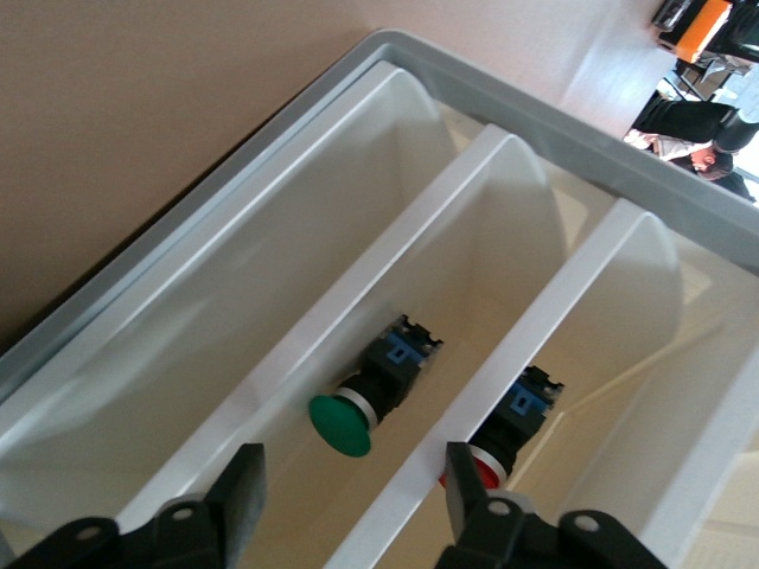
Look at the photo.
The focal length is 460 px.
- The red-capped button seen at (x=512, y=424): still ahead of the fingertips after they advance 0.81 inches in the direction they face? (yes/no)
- Yes
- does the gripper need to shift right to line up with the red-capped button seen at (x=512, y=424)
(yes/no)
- Yes
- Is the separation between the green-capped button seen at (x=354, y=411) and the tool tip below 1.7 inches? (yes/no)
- No
